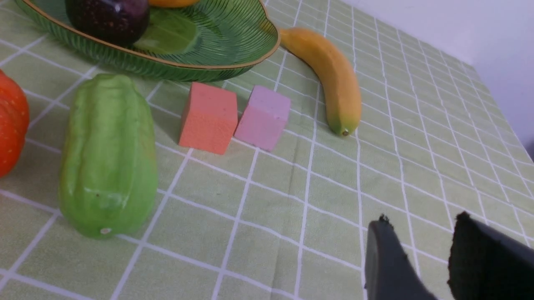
1. If the arm picks up the banana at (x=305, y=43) and sets it down on the gourd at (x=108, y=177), is its sideways motion in the image rightward? Format: JSON
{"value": "no"}
2. Would it be false to say the banana is to the left of the gourd from the camera's view? Format: JSON
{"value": "yes"}
3. If you read the image row by row starting at the top edge, which of the gourd or the banana comes up first? Format: JSON
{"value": "the banana"}
4. Taking the top-left corner as the origin, which would have the maximum y pixel coordinate, the banana or the orange cube at (x=210, y=111)? Format: JSON
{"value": "the orange cube"}
